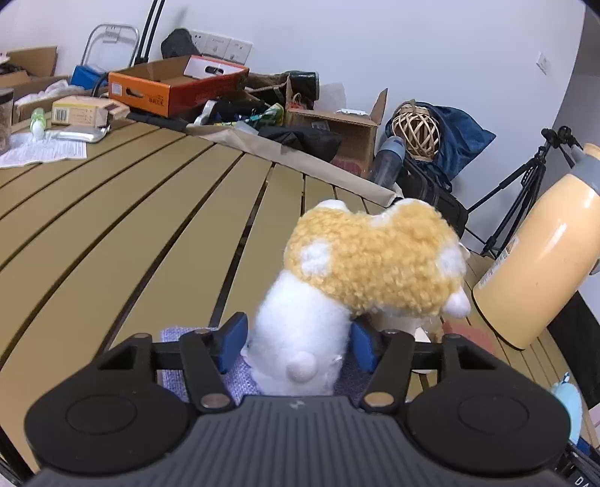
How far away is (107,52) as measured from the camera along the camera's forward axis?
750 millimetres

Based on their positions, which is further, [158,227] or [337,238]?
[158,227]

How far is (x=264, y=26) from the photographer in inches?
30.47

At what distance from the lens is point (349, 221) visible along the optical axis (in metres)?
0.127

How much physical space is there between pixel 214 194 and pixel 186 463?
1.050 ft

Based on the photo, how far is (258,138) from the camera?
516mm

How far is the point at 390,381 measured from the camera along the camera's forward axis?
67 mm

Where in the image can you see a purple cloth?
(172, 335)

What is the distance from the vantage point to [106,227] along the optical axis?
210 millimetres

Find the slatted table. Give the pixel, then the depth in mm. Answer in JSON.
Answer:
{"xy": [113, 225], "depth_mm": 218}

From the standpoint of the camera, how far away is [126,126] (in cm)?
42.0

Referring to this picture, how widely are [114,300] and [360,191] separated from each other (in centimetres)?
48.9

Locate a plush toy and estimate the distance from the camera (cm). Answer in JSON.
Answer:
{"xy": [371, 259], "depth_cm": 11.5}

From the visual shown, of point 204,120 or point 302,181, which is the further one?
point 204,120

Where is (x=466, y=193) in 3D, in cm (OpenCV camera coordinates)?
(72.5, -24.4, 104.0)

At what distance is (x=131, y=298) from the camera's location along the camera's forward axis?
169 mm

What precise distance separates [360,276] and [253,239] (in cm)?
18.2

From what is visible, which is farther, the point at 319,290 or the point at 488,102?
the point at 488,102

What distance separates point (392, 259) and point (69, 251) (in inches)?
9.09

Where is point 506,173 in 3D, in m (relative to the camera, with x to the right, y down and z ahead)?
(0.943, -0.348, 0.980)
